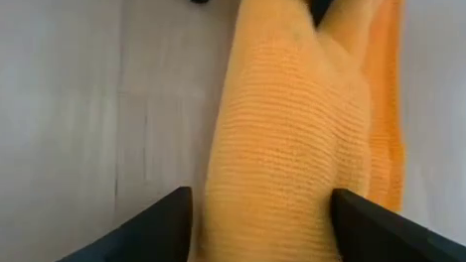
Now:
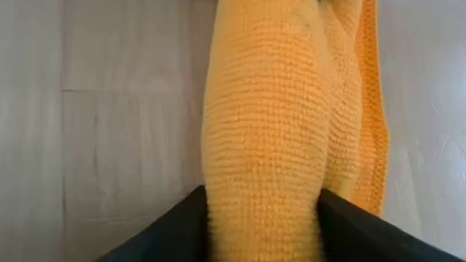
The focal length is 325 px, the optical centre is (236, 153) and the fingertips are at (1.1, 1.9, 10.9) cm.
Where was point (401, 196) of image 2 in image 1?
[415, 205]
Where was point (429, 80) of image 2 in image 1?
[449, 105]
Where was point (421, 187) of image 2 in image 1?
[437, 197]
